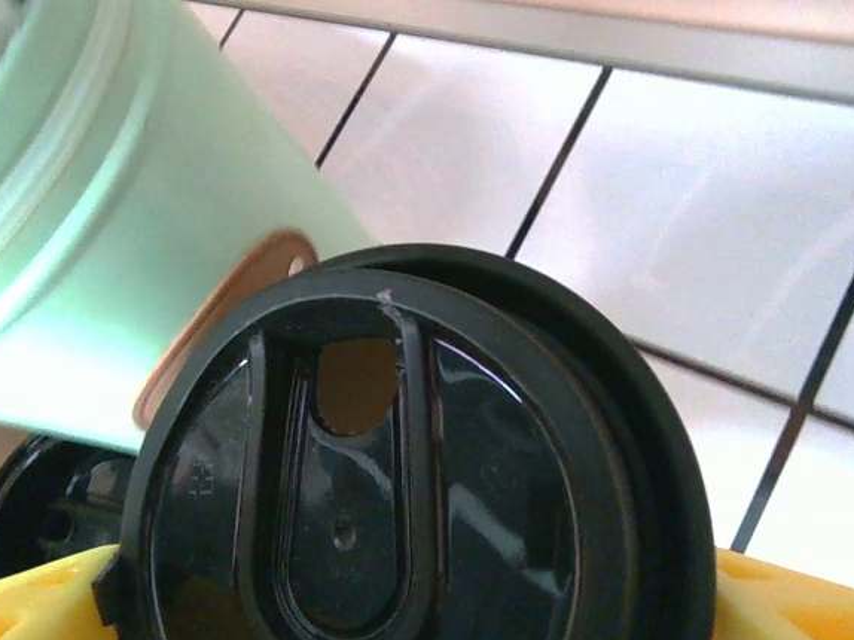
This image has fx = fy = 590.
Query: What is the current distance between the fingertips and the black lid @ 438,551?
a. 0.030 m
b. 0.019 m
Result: a
